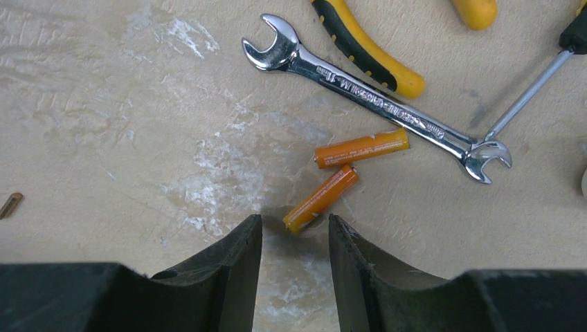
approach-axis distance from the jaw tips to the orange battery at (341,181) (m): 0.010
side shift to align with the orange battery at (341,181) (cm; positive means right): 2.2
